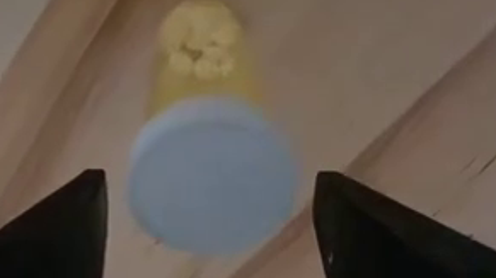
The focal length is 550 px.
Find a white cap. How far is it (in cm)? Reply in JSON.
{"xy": [215, 173], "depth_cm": 8.0}
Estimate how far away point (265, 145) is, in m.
0.078
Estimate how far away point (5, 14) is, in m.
0.134
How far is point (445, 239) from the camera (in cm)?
7.6
